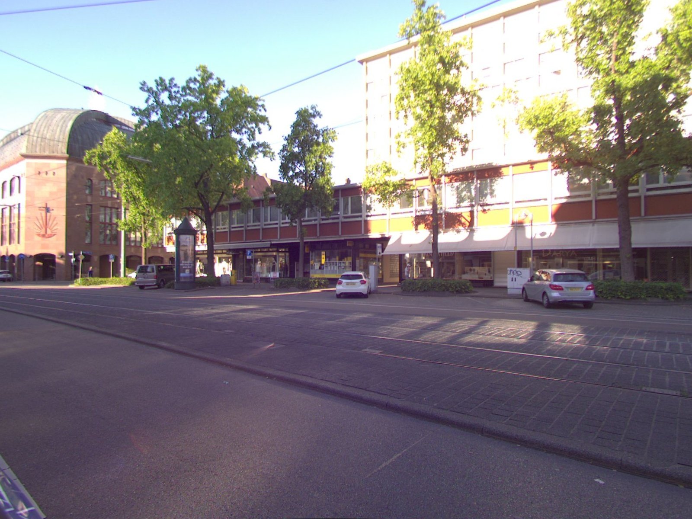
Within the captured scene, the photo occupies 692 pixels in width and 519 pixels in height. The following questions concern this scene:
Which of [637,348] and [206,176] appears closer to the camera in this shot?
[637,348]

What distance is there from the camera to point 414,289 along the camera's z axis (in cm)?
2504

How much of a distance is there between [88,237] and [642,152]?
206 ft

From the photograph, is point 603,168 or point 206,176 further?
point 206,176

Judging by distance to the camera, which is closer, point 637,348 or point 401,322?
point 637,348

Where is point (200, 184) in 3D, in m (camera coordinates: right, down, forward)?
(-11.96, -5.99, 35.13)

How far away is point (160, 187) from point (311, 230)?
13.8 metres

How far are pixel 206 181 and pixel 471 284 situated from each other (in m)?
22.2

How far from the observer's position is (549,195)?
26.2 meters

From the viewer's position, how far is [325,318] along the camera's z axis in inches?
478

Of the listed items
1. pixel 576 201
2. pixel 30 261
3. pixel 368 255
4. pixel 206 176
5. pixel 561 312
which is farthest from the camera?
pixel 30 261

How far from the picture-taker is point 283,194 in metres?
29.9

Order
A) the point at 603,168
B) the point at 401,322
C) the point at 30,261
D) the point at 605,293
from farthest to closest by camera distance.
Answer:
1. the point at 30,261
2. the point at 603,168
3. the point at 605,293
4. the point at 401,322

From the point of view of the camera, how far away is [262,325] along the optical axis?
408 inches

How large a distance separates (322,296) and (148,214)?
25705 millimetres

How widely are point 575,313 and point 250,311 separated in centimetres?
1155

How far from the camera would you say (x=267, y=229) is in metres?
39.9

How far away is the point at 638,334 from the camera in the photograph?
9104 mm

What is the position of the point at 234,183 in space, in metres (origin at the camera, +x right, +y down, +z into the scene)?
(-9.69, -6.46, 37.29)

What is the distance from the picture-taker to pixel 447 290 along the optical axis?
80.1ft

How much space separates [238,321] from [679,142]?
689 inches

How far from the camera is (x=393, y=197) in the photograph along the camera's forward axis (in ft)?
89.9

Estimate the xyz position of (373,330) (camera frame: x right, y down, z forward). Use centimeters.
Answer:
(62, 154, 969)
